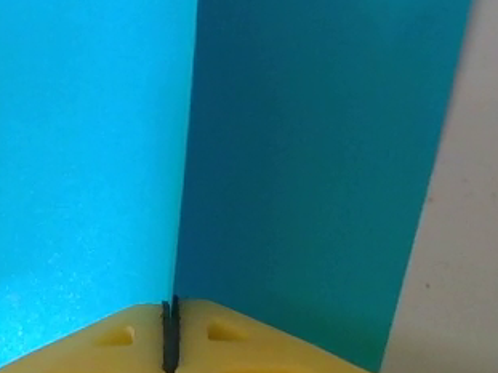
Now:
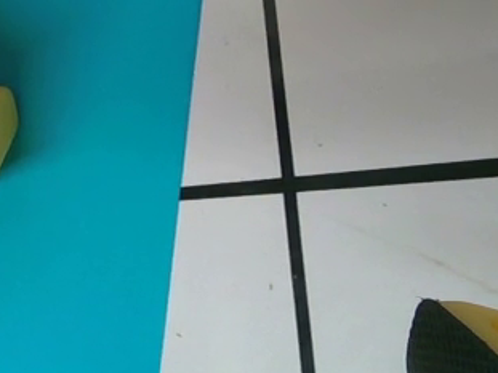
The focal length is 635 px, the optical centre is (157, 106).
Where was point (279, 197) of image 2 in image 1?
out of view
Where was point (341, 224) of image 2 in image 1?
out of view
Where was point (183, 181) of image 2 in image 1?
out of view
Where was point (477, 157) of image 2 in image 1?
out of view
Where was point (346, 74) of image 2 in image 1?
out of view
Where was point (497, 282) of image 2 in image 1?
out of view
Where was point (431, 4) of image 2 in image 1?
out of view
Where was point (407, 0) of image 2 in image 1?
out of view
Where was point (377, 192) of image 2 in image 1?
out of view
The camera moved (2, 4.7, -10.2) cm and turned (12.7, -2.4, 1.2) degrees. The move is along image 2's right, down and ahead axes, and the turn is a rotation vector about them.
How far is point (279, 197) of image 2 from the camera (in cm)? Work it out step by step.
In image 1: out of view, so can't triangulate
Estimated depth ≈ 16.5 cm
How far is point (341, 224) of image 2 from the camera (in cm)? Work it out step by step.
In image 1: out of view, so can't triangulate
Estimated depth ≈ 15.4 cm
